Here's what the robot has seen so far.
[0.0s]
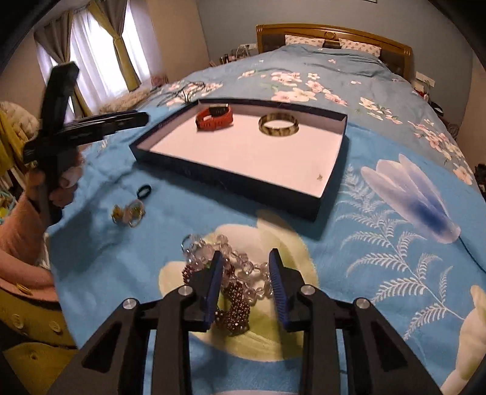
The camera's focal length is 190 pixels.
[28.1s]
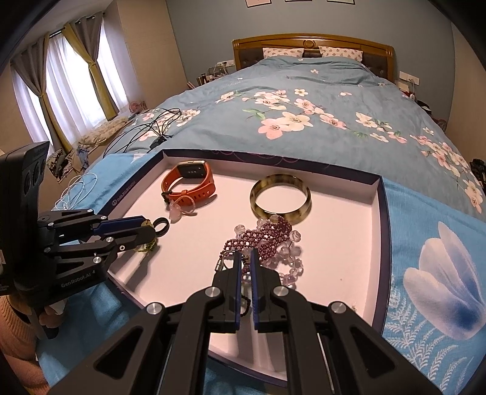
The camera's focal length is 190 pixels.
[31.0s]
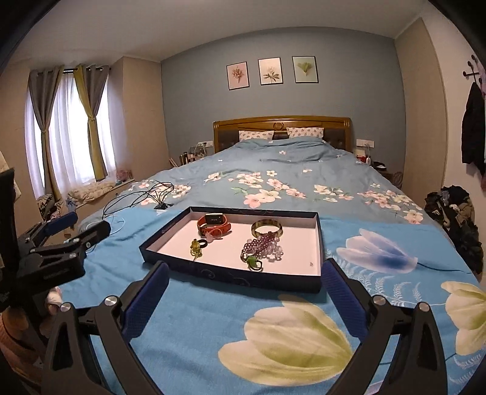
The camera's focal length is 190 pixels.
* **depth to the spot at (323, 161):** 141.1 cm
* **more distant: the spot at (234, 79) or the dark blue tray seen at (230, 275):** the spot at (234, 79)
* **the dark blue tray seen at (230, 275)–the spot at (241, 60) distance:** 271.5 cm
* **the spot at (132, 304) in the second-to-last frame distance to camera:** 13.5 cm
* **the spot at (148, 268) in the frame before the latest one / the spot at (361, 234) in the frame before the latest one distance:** 20.4 cm
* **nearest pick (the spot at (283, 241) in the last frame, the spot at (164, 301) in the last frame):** the spot at (164, 301) in the last frame
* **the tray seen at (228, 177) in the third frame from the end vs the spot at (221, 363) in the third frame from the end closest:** the spot at (221, 363) in the third frame from the end
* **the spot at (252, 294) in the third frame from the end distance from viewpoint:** 12.8 cm
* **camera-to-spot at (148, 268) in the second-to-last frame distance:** 16.0 cm
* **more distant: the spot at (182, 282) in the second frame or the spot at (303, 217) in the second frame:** the spot at (303, 217) in the second frame
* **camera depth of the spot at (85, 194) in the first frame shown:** 25.0 cm
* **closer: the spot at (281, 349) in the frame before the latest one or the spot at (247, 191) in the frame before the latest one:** the spot at (281, 349) in the frame before the latest one
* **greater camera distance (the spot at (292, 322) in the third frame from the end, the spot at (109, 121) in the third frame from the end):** the spot at (109, 121) in the third frame from the end
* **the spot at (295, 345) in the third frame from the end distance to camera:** 9.9 cm
